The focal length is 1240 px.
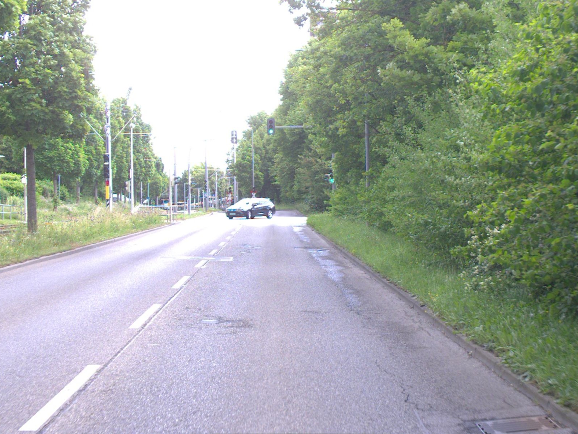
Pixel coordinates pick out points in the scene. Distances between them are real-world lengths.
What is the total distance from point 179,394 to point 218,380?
2.79 feet

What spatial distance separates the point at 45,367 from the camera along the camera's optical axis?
10973 mm

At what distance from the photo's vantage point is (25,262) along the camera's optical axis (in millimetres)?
25527

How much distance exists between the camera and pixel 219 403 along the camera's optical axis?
9.23 m

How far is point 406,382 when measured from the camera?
34.5 ft

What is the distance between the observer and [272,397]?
31.3ft

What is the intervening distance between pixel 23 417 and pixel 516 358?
4.29m

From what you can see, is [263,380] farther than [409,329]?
No

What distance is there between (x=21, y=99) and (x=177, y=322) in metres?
18.7

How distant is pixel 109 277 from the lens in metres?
22.9

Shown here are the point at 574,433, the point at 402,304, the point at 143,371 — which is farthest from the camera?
the point at 402,304

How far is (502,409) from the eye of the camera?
9.02 meters

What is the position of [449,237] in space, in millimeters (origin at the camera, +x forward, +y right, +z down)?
(18814, 2447, 311)

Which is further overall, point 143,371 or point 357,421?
point 143,371

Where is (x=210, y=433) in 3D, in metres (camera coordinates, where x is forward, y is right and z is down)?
(8.04, -0.51, 1.40)

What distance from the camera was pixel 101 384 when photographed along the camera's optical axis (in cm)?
1013

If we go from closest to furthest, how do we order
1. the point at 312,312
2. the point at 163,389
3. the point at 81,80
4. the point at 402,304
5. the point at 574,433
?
the point at 574,433 < the point at 163,389 < the point at 312,312 < the point at 402,304 < the point at 81,80

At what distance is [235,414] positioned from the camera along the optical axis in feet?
28.6

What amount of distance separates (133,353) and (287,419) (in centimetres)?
385

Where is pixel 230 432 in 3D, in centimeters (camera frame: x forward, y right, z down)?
(816, -39, 141)

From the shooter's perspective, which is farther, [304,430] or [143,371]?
[143,371]

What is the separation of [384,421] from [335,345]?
4.41 meters

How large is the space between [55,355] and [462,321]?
14.3 feet
